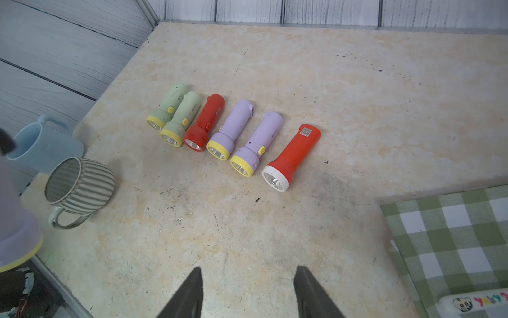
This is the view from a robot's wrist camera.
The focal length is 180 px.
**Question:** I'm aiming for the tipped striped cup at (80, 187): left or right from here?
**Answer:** Left

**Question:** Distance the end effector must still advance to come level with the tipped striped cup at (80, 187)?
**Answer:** 8.1 in

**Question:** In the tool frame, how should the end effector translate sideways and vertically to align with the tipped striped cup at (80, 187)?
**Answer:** Left 12.2 in, down 3.2 in

